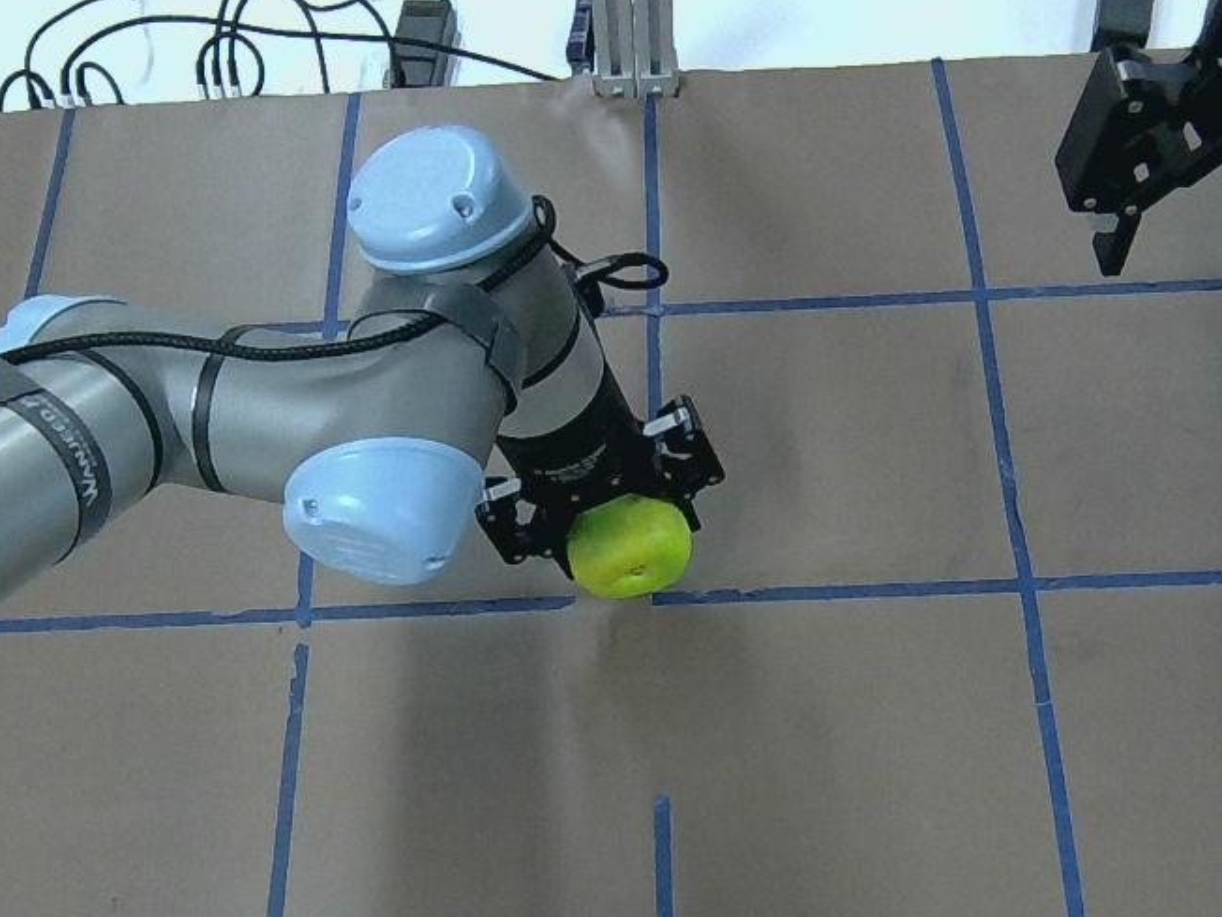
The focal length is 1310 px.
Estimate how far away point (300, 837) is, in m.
0.829
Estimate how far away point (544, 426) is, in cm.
67.5
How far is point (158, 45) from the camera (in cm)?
123.4
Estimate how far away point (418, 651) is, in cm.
87.6
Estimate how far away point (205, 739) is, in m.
0.864
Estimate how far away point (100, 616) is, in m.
0.902
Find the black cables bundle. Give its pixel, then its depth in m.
(227, 40), 1.185 m
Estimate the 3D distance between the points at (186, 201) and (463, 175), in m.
0.584
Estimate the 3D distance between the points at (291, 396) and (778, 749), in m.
0.411
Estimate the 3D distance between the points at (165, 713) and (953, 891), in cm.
52.0
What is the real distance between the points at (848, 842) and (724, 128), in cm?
58.4
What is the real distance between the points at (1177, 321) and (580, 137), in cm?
48.1
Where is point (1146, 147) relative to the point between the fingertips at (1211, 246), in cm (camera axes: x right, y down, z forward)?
-4.6, -2.7, -4.4
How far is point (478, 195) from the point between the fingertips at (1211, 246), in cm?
31.8
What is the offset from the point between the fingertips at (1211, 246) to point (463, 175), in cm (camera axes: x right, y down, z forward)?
-32.4, -2.8, -1.0
